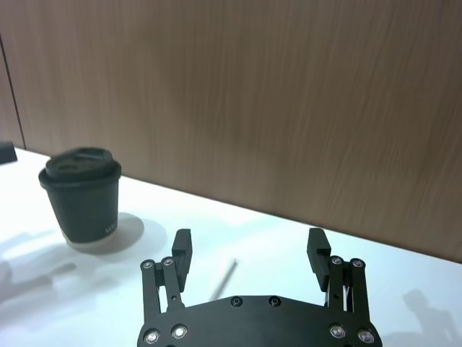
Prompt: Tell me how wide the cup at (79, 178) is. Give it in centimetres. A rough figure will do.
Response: 8

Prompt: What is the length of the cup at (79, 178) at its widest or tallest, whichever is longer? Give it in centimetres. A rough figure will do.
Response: 11

